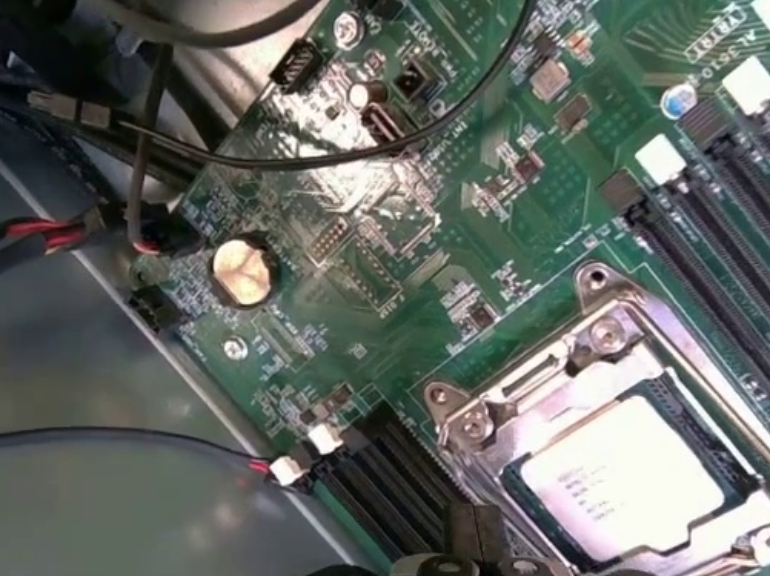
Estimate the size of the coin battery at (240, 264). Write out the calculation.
Actual size: about 2.0 cm
Edge pixels: (229, 239), (257, 302)
Apparent size = sqrt((257 - 229)^2 + (302 - 239)^2) = 69 px
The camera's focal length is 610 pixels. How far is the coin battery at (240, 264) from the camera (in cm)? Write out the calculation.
Depth = focal length * actual size / apparent size = 610 * 2.0 / 69 = 17.7 cm
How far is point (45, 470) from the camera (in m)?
0.152
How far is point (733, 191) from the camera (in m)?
0.134
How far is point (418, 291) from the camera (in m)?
0.172
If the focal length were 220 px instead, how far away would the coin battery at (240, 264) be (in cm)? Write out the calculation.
Depth = focal length * actual size / apparent size = 220 * 2.0 / 69 = 6.4 cm
